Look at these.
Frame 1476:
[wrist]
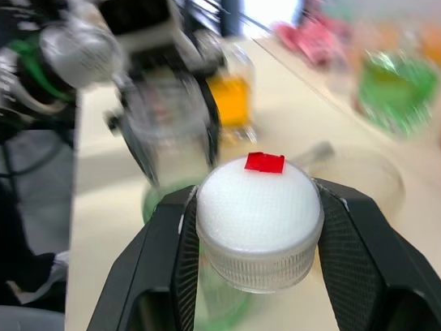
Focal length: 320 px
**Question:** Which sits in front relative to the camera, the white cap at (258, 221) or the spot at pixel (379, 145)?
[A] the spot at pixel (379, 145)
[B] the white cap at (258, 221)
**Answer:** B

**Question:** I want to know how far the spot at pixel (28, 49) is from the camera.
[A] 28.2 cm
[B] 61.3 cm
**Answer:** A

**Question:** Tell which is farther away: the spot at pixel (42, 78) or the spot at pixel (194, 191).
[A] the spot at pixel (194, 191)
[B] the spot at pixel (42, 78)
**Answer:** B

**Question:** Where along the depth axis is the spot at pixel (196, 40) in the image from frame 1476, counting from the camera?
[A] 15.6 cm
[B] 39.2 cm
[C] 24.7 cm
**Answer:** C

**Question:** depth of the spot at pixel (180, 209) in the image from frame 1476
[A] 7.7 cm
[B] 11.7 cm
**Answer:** A

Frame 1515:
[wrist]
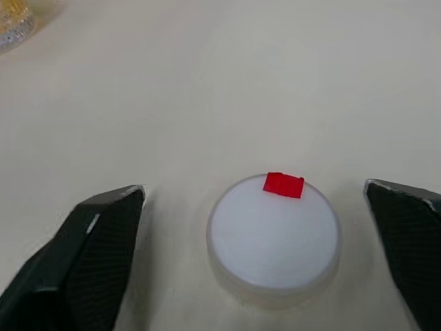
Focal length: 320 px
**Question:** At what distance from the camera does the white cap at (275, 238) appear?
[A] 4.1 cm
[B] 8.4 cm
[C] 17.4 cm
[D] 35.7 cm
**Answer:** B

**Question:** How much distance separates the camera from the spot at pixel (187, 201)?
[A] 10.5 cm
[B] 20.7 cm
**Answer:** A

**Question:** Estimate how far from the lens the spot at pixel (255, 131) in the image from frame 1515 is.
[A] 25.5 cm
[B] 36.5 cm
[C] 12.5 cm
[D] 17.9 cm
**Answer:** C

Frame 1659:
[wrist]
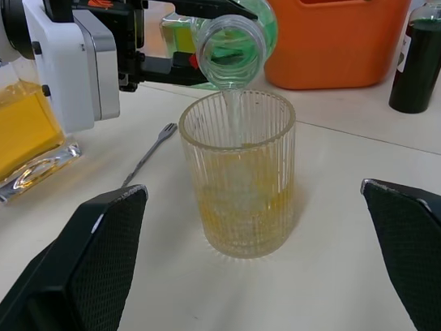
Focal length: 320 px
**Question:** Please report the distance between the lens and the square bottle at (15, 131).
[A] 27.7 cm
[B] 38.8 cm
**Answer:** A

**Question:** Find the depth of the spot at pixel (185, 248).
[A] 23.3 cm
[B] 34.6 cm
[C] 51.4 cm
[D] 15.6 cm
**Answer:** A

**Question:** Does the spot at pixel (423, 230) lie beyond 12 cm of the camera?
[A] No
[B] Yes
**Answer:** A

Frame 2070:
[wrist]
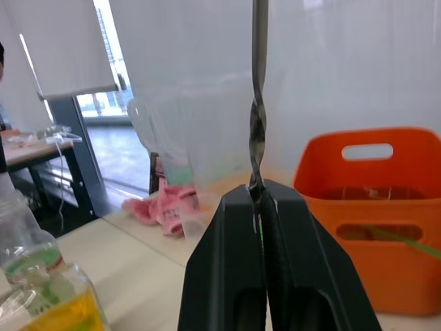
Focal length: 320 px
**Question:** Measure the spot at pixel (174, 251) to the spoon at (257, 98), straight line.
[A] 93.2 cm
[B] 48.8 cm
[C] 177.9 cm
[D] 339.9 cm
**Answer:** B

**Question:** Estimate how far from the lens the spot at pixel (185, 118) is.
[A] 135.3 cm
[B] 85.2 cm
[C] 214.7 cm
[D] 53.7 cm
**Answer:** D

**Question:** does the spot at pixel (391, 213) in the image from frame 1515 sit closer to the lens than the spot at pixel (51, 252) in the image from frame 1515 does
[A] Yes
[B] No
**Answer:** B

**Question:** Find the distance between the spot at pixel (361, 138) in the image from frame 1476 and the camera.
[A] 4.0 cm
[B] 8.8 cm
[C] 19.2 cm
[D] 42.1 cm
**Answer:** D

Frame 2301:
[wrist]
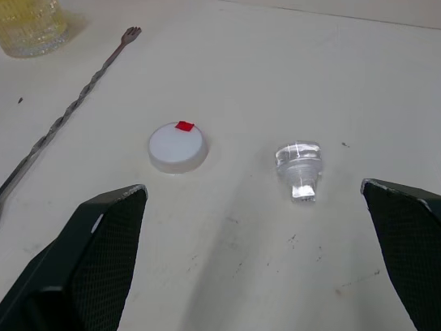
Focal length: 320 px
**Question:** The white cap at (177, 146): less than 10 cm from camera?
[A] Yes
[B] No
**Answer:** B

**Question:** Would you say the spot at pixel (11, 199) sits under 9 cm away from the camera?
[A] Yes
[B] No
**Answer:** B

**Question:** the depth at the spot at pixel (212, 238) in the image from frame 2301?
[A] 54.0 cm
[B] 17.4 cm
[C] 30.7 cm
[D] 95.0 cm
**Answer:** B

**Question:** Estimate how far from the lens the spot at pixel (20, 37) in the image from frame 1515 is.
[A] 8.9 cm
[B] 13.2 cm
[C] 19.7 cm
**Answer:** C

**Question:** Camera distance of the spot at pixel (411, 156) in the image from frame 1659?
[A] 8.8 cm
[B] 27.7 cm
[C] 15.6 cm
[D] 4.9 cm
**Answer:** B

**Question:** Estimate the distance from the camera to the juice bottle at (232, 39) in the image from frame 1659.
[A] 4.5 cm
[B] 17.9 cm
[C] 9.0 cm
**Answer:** B

